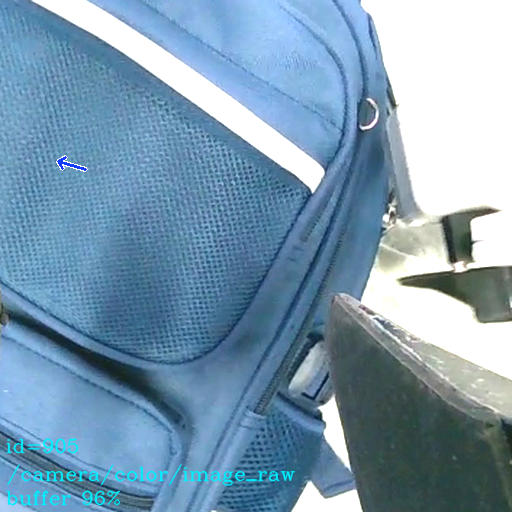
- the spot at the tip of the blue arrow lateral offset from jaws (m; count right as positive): -0.045
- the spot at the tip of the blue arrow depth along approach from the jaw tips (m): 0.084
